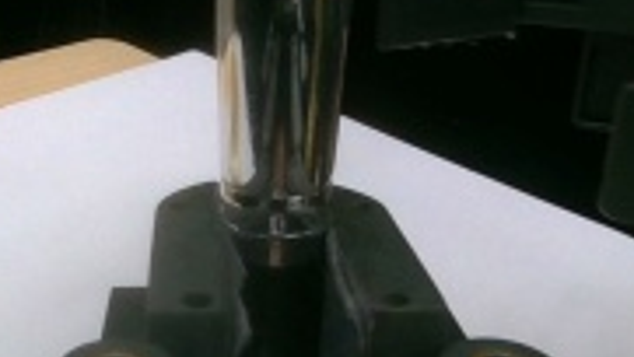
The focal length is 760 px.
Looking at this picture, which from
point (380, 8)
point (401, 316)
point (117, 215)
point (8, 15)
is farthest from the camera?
point (8, 15)

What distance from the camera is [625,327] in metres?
0.42

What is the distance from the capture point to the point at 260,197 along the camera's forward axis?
0.252ft

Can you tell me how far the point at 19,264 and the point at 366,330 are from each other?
1.030 feet

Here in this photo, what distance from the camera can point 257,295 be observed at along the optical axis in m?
0.08

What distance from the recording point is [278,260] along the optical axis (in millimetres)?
79

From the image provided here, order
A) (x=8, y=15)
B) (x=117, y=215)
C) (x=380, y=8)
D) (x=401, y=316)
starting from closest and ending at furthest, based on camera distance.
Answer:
(x=401, y=316) → (x=380, y=8) → (x=117, y=215) → (x=8, y=15)

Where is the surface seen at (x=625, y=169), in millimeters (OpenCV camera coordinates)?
(47, -1, 128)

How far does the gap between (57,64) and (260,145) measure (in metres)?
0.58

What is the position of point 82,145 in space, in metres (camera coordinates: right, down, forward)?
(-0.147, -0.021, 0.459)

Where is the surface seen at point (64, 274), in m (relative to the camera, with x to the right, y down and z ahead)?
(-0.120, 0.046, 0.346)

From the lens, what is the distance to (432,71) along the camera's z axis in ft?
3.48

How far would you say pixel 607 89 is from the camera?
224mm

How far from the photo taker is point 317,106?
0.07 metres

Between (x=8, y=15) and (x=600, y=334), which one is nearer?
(x=600, y=334)

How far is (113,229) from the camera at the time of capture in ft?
1.27

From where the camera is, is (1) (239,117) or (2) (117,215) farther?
(2) (117,215)

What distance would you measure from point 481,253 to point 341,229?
37.9 centimetres

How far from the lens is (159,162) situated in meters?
0.46

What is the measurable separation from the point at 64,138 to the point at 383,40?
30.0cm

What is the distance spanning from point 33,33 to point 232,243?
1477mm

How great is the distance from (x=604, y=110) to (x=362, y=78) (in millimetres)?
908

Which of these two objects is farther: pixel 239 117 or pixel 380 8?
pixel 380 8
